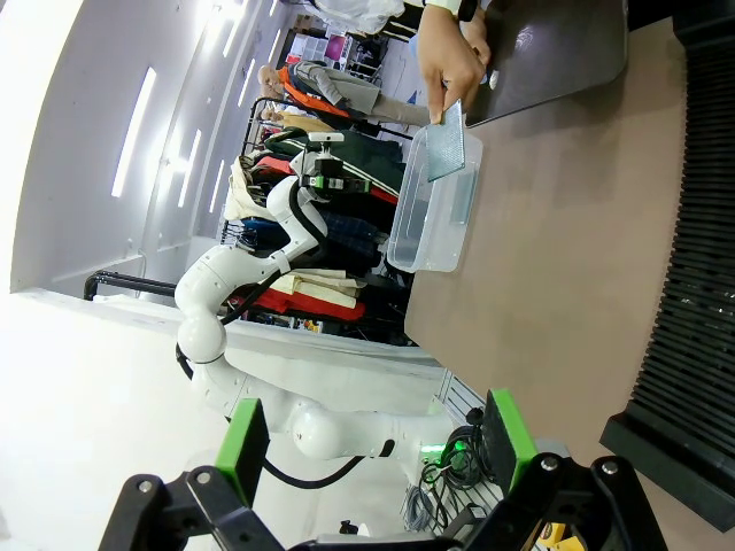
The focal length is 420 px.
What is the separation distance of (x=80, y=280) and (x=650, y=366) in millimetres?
3205

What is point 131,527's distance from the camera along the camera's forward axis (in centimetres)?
7.1

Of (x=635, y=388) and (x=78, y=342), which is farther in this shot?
(x=78, y=342)

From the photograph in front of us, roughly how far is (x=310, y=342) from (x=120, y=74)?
7.443ft

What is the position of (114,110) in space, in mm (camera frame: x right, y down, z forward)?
(-1810, -1244, 2382)

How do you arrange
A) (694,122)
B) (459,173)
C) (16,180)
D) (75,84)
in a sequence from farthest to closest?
(75,84) > (16,180) > (459,173) > (694,122)

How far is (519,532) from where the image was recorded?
7.7 centimetres

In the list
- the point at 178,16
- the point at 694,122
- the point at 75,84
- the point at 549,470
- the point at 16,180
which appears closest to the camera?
the point at 549,470

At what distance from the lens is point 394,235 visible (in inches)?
38.24

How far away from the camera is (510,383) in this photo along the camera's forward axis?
0.600m

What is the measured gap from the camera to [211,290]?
85.9cm

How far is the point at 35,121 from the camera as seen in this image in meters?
1.460

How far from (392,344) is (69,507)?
231.0 centimetres

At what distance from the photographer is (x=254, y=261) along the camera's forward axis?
938 mm

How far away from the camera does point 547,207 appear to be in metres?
0.592

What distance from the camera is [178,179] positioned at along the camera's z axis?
4731 millimetres

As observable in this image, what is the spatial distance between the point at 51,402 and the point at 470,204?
2.240m

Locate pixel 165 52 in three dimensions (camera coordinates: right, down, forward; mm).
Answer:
(-1786, -2057, 2947)

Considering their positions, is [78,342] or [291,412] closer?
[291,412]

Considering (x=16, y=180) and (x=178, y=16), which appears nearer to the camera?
(x=16, y=180)

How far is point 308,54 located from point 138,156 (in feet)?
16.626

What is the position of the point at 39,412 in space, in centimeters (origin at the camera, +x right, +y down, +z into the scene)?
(-180.1, 70.0, 168.0)

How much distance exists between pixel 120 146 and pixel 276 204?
2.619 m
